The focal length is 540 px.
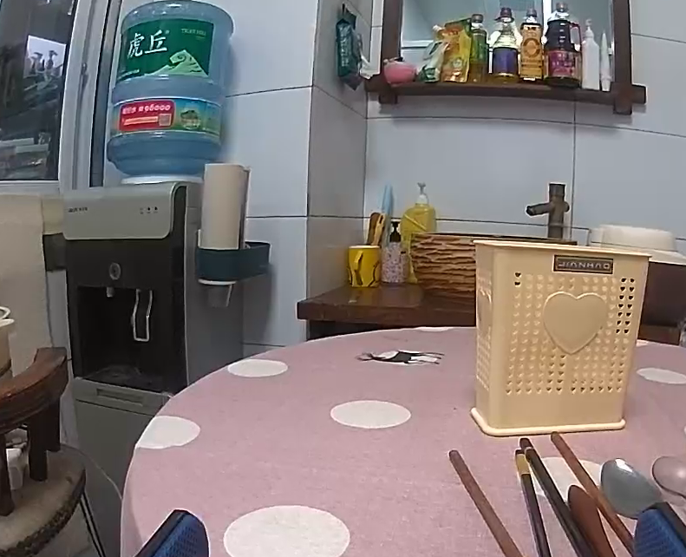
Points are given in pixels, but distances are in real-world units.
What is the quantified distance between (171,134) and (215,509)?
89.6cm

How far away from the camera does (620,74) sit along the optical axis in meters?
1.245

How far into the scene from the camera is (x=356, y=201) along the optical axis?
1492 millimetres

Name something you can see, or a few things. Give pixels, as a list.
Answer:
- window (12, 55)

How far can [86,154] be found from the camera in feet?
3.841

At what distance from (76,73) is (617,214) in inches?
56.59

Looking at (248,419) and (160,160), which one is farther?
(160,160)

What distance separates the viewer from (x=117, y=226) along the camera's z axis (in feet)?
3.266

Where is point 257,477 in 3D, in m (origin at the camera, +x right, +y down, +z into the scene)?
(-0.061, 0.132, 0.340)

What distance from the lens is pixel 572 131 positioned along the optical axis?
52.65 inches

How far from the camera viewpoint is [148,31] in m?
0.986

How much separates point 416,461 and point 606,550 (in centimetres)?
16.4

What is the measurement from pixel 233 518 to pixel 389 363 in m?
0.370

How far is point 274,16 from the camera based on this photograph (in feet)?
3.815

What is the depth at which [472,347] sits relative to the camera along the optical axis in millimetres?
713

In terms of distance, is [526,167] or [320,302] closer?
[320,302]

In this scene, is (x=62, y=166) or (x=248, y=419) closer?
(x=248, y=419)

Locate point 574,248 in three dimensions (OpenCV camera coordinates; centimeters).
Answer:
(17.6, -2.7, 38.3)
